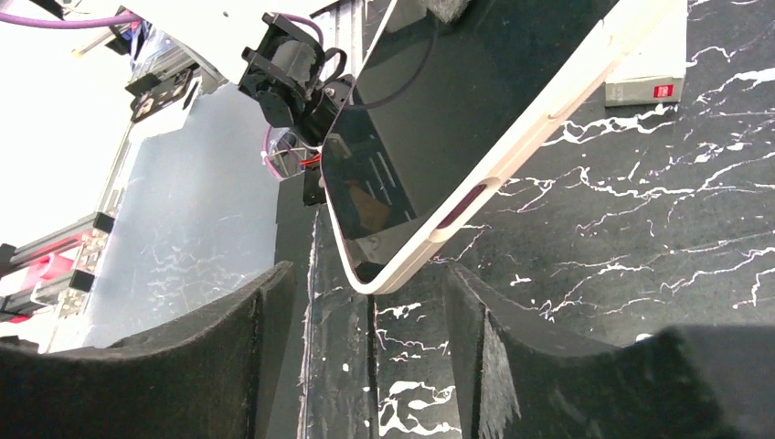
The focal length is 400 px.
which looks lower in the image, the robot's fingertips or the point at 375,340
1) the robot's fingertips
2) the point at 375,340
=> 2
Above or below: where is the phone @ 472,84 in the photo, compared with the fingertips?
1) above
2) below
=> 1
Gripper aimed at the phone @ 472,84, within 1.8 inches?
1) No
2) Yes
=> 1
